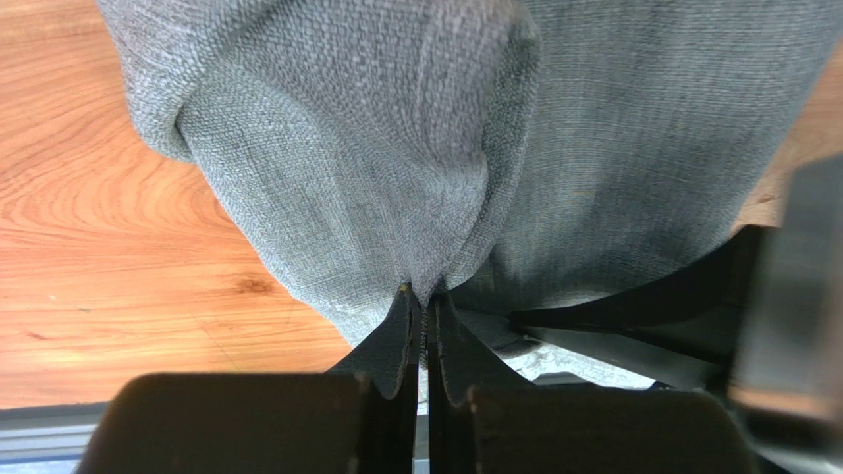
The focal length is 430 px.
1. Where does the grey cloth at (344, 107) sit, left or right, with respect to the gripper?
Left.
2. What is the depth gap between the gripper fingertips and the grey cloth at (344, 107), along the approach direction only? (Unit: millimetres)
19 millimetres.
